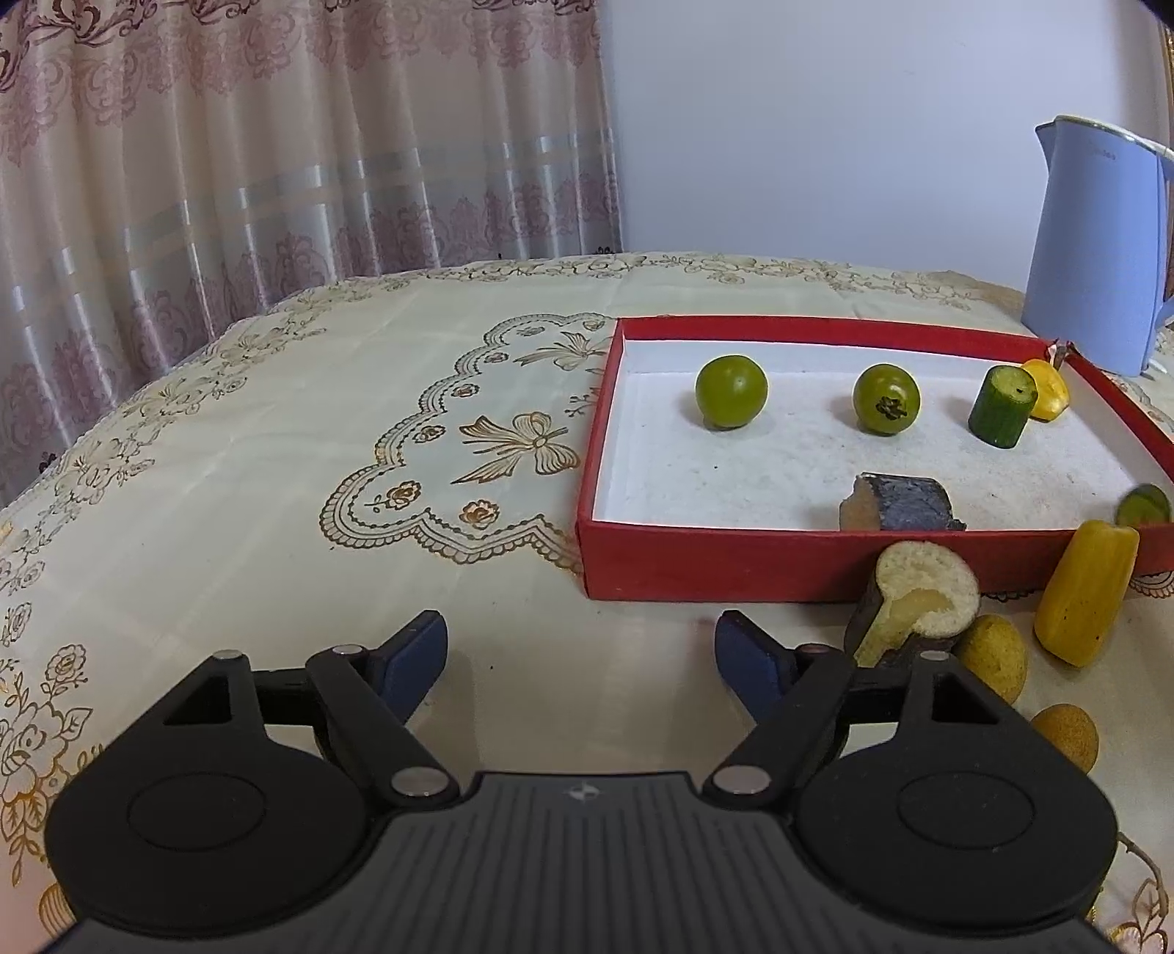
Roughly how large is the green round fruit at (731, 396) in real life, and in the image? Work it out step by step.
Real span ≈ 3.5 cm
Edge pixels: (731, 355), (731, 428)
Span in the image = 428 - 355 = 73 px
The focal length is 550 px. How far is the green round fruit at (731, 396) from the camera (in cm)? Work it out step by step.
Depth = focal length · real span / span in the image = 550 · 3.5 / 73 = 26.4 cm
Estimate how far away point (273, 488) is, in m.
0.26
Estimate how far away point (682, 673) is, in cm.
15.4
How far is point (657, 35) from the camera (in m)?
0.93
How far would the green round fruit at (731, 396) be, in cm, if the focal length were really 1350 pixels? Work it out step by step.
Depth = focal length · real span / span in the image = 1350 · 3.5 / 73 = 64.7 cm
